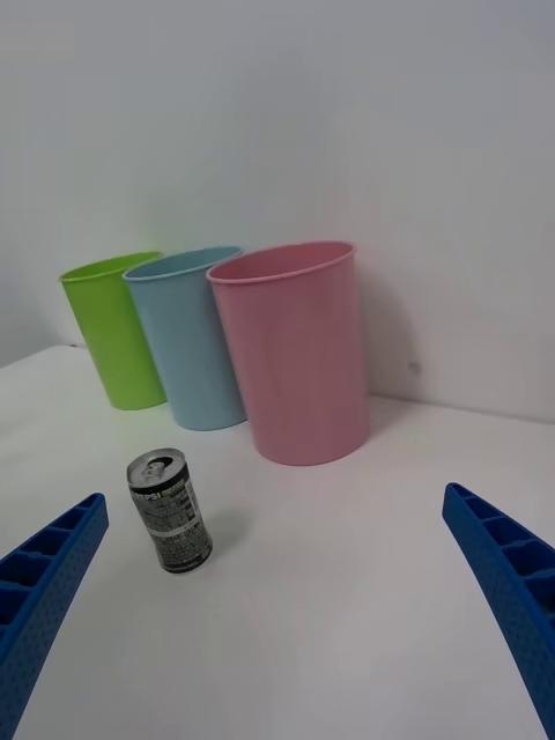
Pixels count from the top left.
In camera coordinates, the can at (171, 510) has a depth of 38 centimeters.
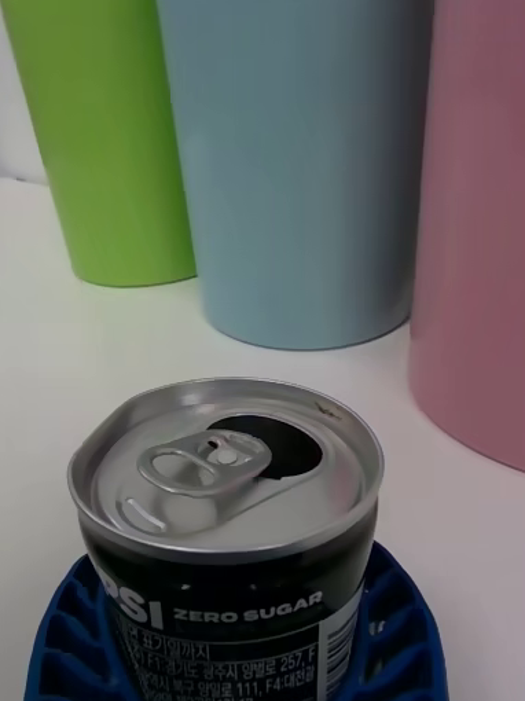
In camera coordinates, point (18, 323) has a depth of 39 centimeters.
